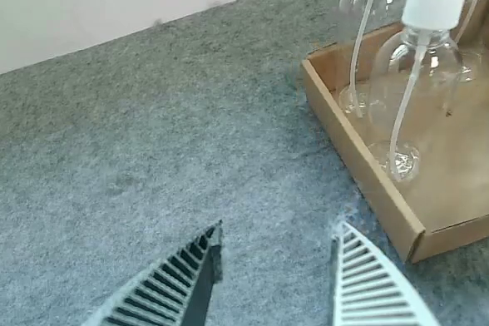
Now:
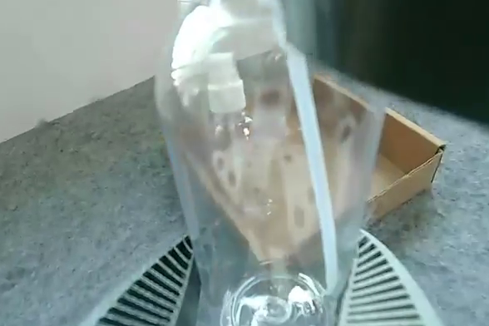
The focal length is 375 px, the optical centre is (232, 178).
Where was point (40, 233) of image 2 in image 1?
[149, 143]
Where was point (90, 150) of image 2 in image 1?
[206, 63]
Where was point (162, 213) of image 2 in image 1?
[281, 147]
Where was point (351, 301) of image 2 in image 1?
on the gripper
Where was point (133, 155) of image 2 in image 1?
[253, 76]
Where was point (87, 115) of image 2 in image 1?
[205, 21]
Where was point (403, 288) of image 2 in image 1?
on the gripper
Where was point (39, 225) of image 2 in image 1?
[149, 135]
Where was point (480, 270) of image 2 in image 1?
out of view
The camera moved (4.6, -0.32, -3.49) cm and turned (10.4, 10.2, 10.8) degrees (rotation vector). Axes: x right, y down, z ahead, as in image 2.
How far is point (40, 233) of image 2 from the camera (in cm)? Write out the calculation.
In image 1: (149, 143)
Lens distortion: small
With the camera's turn undone = (149, 143) rotated by (-10.4, -10.2, -10.8) degrees = (76, 235)
Parallax in x = 76 - 40 = 36 px
Pixels from centre = 76 - 232 = -156 px
Depth = (focal length * move right - pixels from centre * move ahead) / parallax = (375 * 4.6 - (-156) * (-3.49)) / 36 = (1725 - 544.44) / 36 = 1180.56 / 36 = 32.8 cm
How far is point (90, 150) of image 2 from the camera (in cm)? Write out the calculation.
In image 1: (206, 63)
Lens distortion: small
With the camera's turn undone = (206, 63) rotated by (-10.4, -10.2, -10.8) degrees = (125, 145)
Parallax in x = 125 - 90 = 35 px
Pixels from centre = 125 - 232 = -107 px
Depth = (focal length * move right - pixels from centre * move ahead) / parallax = (375 * 4.6 - (-107) * (-3.49)) / 35 = (1725 - 373.43) / 35 = 1351.57 / 35 = 38.6 cm
